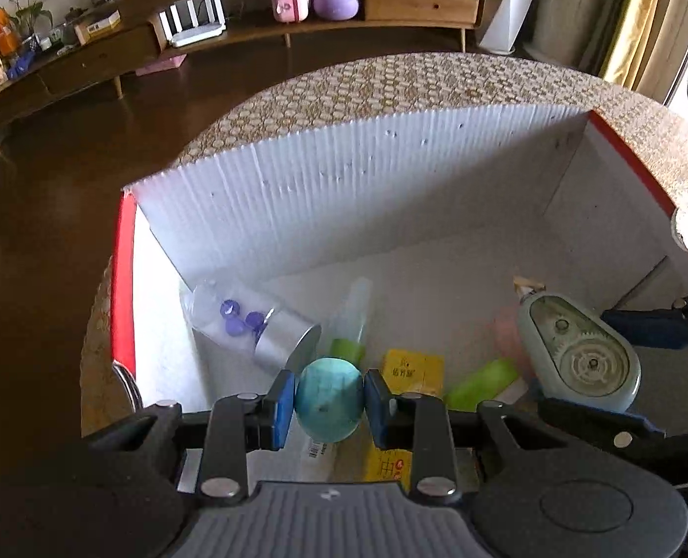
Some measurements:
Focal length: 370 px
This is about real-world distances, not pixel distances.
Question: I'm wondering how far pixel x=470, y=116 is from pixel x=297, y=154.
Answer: Approximately 91 millimeters

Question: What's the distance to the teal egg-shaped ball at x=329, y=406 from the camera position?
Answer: Approximately 135 millimeters

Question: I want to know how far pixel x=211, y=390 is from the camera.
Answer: Approximately 198 millimeters

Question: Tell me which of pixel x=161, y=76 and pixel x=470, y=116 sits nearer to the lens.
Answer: Pixel x=470, y=116

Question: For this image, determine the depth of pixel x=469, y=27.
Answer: Approximately 1259 millimeters

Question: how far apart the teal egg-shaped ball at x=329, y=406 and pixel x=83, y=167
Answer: Approximately 1435 millimeters

